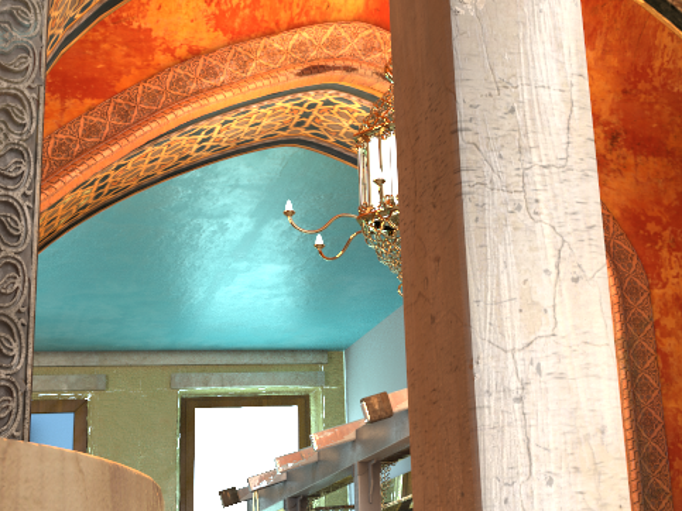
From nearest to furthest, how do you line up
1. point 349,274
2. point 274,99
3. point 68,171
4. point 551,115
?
point 551,115 < point 68,171 < point 274,99 < point 349,274

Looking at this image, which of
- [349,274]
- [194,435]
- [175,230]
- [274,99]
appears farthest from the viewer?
[194,435]

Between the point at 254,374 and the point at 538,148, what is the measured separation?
44.3ft

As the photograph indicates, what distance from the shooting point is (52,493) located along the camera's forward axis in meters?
0.57

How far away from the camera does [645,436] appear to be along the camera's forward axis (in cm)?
754

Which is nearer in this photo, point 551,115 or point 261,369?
point 551,115

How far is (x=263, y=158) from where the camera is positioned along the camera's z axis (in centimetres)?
914

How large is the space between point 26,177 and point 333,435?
6361mm

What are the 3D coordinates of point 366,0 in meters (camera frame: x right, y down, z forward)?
(0.15, -1.59, 7.63)

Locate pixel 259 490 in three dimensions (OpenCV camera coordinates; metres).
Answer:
(-0.73, 2.38, 12.74)

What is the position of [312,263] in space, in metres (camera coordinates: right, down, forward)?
(-0.23, 0.07, 11.75)

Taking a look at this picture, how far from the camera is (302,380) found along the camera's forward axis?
598 inches

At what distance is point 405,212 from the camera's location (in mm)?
1835

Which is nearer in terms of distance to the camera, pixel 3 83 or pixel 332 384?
pixel 3 83

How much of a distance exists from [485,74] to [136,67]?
5.89 metres

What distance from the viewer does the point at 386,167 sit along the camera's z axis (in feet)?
21.0

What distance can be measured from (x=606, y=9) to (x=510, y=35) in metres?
6.62

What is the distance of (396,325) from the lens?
13626 millimetres

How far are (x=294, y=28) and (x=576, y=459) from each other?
6266 millimetres

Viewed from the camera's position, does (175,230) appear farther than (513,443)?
Yes

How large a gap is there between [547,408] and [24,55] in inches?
99.0

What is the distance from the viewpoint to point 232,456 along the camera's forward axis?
14.9 meters

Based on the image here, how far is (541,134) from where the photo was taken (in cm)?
169
